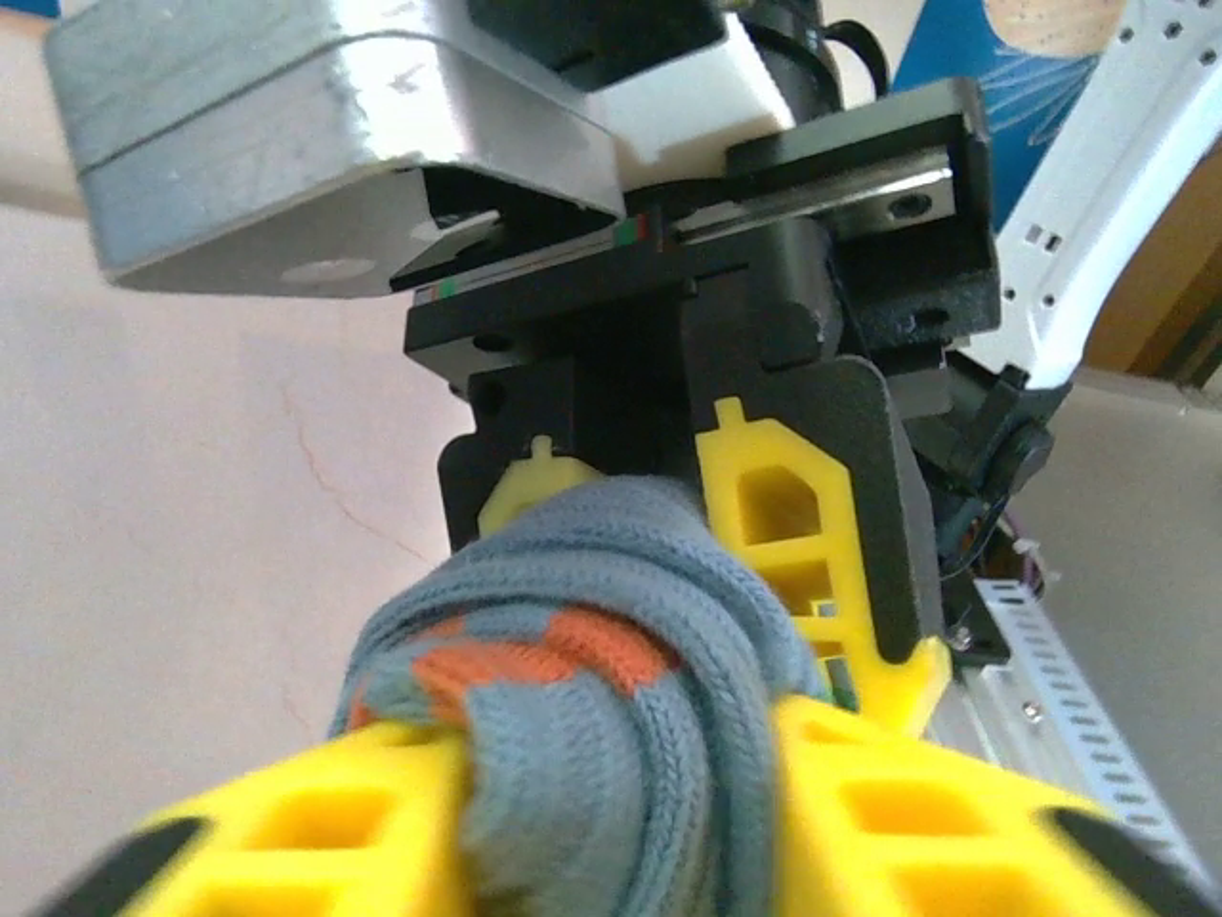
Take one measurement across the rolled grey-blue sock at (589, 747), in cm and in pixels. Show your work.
True size ≈ 4.0 cm
Opposite edges: (467, 851), (773, 594)
Size in pixels = √((773 − 467)² + (851 − 594)²) = 400 px
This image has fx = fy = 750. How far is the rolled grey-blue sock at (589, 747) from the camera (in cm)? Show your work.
Distance = focal length × true size / size in pixels = 750 × 4.0 / 400 = 7.5 cm
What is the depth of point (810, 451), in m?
0.098
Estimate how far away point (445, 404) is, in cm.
50.9
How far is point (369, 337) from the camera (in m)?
0.551
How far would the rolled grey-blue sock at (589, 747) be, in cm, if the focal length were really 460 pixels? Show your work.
Distance = focal length × true size / size in pixels = 460 × 4.0 / 400 = 4.6 cm
